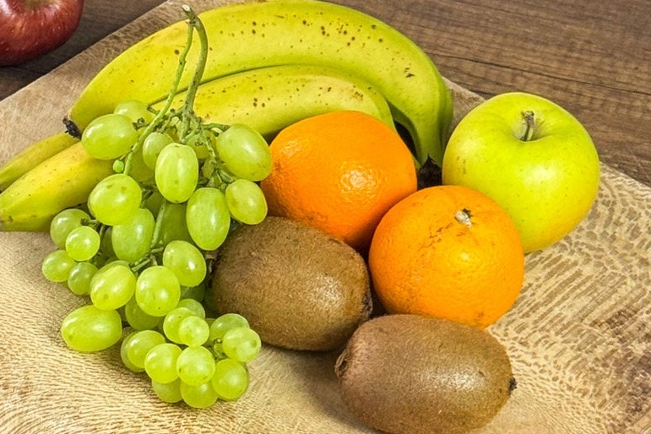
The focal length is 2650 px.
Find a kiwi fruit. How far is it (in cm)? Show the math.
Position in the image: (423, 376)
Edge pixels: (335, 371), (515, 382)
Apparent size = √((515 − 335)² + (382 − 371)²) = 180 px
Physical size ≈ 7.1 cm
Distance = focal length × physical size ÷ apparent size = 2650 × 7.1 ÷ 180 = 104.5 cm
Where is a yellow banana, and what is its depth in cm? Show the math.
Position in the image: (286, 46)
Edge pixels: (114, 58), (436, 68)
Apparent size = √((436 − 114)² + (68 − 58)²) = 322 px
Physical size ≈ 14.3 cm
Distance = focal length × physical size ÷ apparent size = 2650 × 14.3 ÷ 322 = 117.7 cm
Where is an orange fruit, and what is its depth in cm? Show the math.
Position in the image: (447, 257)
Edge pixels: (372, 246), (523, 268)
Apparent size = √((523 − 372)² + (268 − 246)²) = 153 px
Physical size ≈ 6.2 cm
Distance = focal length × physical size ÷ apparent size = 2650 × 6.2 ÷ 153 = 107.4 cm
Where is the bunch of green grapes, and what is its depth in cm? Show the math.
Position in the image: (162, 244)
Edge pixels: (159, 397), (192, 13)
Apparent size = √((192 − 159)² + (397 − 13)²) = 385 px
Physical size ≈ 15.6 cm
Distance = focal length × physical size ÷ apparent size = 2650 × 15.6 ÷ 385 = 107.4 cm
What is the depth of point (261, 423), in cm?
106.1
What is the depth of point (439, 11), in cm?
135.4
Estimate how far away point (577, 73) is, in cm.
131.2
